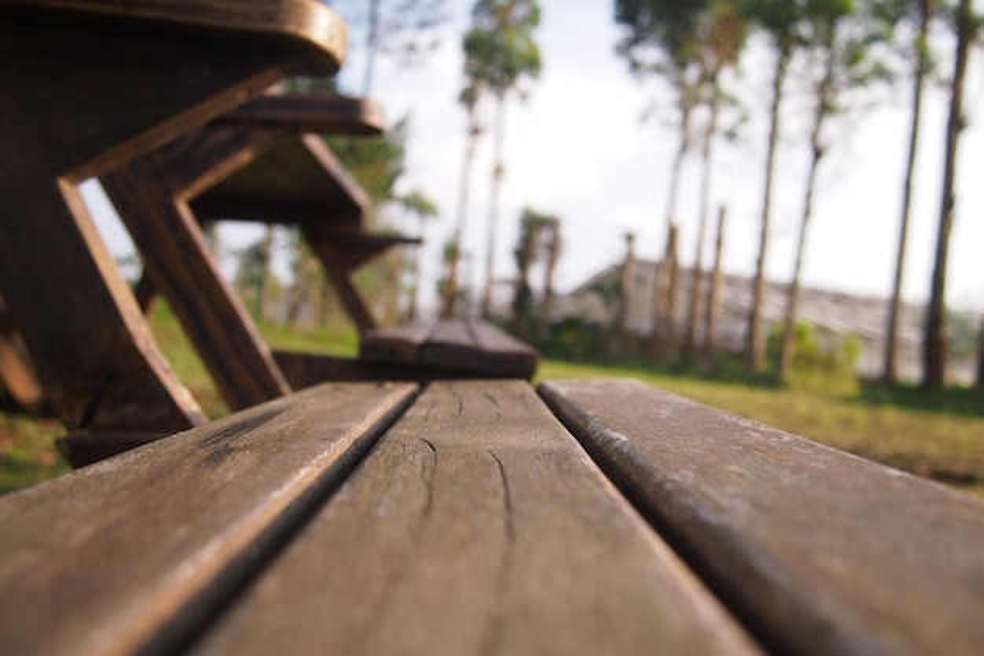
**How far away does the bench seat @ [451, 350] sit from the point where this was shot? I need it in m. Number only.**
1.86

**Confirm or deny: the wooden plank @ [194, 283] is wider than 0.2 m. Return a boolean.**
False

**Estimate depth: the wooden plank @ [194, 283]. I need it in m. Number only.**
1.83

